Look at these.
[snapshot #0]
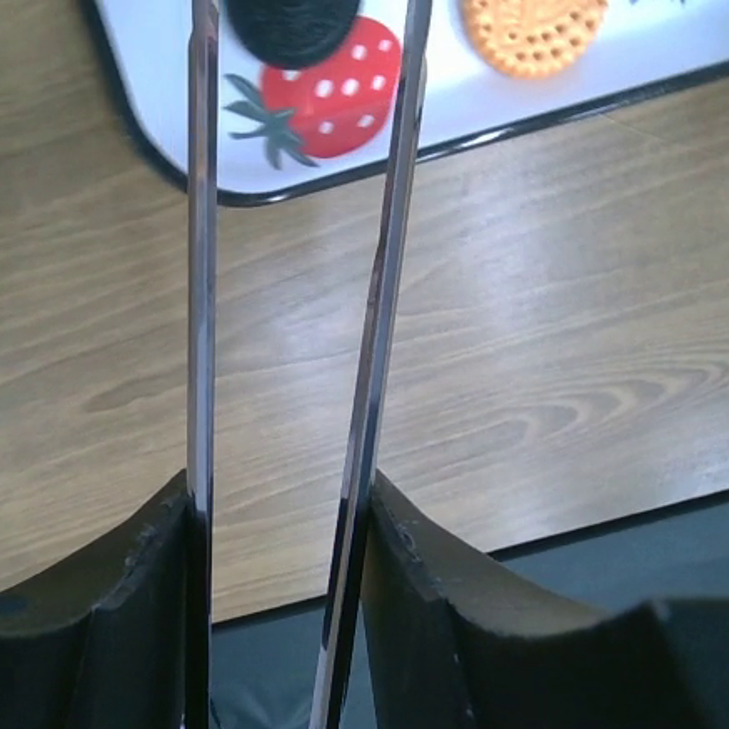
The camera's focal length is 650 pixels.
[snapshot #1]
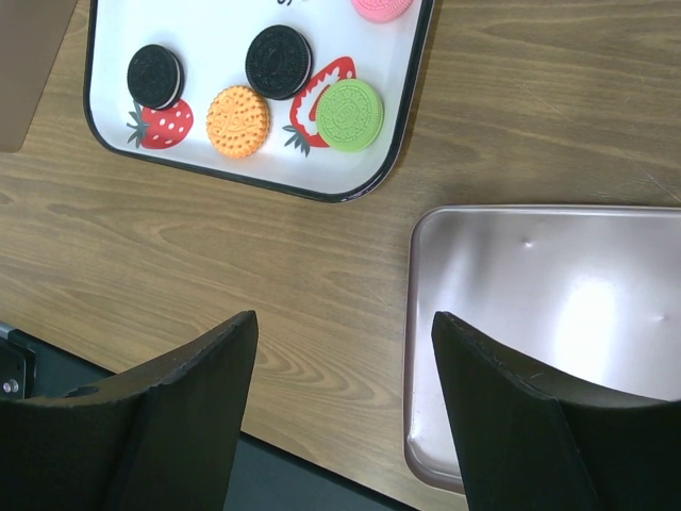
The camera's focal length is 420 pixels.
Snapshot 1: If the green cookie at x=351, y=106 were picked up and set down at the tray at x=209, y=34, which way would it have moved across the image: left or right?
left
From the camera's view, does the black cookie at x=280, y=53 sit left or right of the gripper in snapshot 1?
left
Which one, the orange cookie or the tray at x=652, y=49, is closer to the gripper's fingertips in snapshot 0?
orange cookie
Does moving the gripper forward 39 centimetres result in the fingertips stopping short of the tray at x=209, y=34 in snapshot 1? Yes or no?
No.
